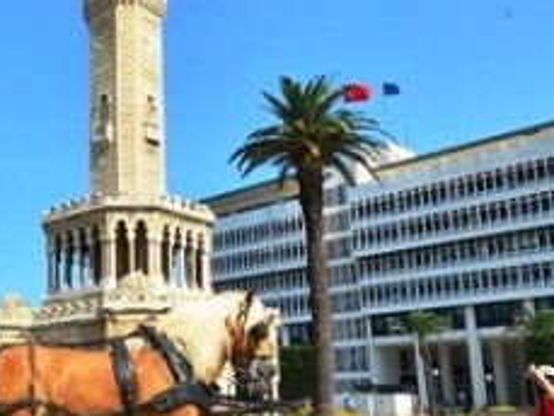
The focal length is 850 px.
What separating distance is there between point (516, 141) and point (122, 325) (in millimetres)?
54585

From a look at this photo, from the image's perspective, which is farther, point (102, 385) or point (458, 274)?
point (458, 274)

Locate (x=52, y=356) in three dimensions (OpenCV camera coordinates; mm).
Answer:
(-2184, 1462, 8106)

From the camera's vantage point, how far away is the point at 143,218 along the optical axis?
1640 inches

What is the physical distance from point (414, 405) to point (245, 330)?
74774mm

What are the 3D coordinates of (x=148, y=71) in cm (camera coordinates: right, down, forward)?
(-665, -711, 4392)

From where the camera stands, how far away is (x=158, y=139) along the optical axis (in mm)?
43734

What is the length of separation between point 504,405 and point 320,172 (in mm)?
47866

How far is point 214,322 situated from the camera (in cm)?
849

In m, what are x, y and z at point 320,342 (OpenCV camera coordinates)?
(1.50, 5.07, 33.40)

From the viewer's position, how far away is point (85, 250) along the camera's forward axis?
1694 inches

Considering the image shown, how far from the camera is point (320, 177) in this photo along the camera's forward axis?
1432 inches

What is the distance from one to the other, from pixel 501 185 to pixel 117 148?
1700 inches

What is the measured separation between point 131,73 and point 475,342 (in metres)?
44.7

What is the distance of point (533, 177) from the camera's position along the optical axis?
74.8 meters

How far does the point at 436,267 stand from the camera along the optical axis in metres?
80.3

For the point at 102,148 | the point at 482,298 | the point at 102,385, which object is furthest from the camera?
the point at 482,298

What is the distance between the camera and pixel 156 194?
4260 centimetres

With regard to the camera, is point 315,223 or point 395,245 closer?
point 315,223

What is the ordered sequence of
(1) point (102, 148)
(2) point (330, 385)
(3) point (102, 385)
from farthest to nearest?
(1) point (102, 148) > (2) point (330, 385) > (3) point (102, 385)

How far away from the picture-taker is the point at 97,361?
8.14m

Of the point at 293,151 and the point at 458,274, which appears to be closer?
the point at 293,151

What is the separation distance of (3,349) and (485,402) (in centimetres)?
7091
